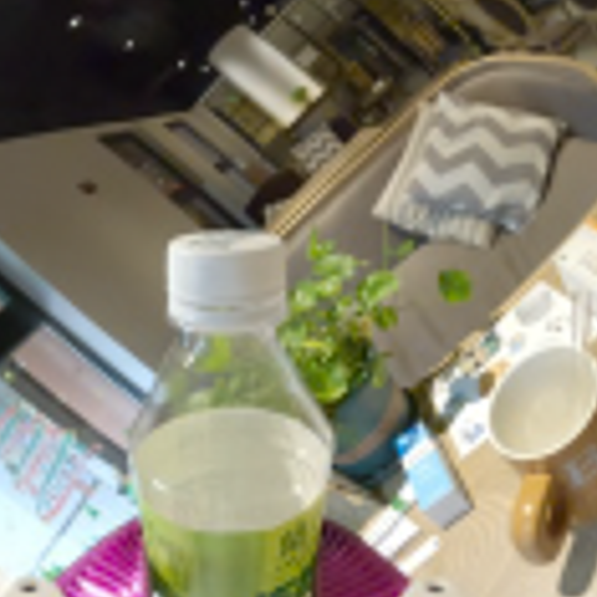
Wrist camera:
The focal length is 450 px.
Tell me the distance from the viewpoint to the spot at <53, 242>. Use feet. 6.2 feet
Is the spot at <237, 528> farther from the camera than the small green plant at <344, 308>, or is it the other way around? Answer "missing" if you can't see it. The small green plant at <344, 308>
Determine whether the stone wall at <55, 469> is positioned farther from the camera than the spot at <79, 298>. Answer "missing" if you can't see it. missing
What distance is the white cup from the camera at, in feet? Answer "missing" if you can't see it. 0.9 feet
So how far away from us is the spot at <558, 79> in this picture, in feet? 3.1 feet
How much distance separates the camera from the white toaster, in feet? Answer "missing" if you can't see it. missing
